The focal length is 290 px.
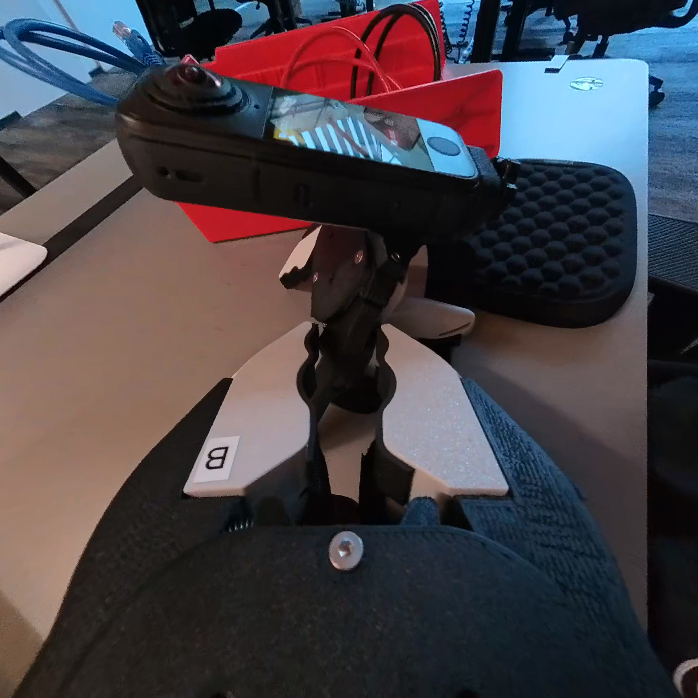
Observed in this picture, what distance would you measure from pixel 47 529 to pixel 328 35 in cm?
50.1

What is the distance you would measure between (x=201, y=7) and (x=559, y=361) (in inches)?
144.88

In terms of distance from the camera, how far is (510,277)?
0.685 feet

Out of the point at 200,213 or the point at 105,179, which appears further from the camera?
the point at 105,179

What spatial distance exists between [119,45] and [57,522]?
5655 millimetres

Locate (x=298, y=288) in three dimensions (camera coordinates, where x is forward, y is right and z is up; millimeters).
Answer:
(259, -44, 53)

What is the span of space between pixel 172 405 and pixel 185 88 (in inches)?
7.85

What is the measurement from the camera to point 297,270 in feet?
0.698

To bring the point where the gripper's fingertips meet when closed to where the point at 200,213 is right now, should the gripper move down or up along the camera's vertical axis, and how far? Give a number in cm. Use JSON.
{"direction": "up", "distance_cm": 11.9}

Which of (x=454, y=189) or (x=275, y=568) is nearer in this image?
(x=275, y=568)

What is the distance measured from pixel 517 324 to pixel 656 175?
1.746 m

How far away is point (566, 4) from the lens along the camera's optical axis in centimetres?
128.6

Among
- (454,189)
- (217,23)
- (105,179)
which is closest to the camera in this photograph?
(454,189)

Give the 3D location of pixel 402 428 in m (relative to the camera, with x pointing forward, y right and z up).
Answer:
(0.076, 0.014, -0.021)

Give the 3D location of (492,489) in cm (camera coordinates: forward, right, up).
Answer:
(6.2, 3.1, -3.0)

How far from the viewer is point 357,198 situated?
9.5cm

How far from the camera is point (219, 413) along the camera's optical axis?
8.1 centimetres

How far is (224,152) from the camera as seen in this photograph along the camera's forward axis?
0.081 metres

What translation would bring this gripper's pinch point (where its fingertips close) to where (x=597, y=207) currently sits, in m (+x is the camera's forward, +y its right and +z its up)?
(0.088, 0.197, 0.102)

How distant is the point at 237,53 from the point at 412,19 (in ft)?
0.637

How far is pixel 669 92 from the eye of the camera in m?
1.558

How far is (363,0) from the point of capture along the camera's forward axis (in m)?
3.170

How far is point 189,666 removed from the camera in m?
0.038

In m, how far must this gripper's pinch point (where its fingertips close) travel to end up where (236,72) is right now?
0.389

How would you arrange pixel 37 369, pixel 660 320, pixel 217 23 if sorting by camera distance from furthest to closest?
pixel 217 23
pixel 660 320
pixel 37 369

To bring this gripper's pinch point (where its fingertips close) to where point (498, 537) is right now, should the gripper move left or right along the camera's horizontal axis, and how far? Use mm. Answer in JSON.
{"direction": "right", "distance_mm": 28}

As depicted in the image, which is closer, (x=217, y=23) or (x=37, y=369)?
(x=37, y=369)
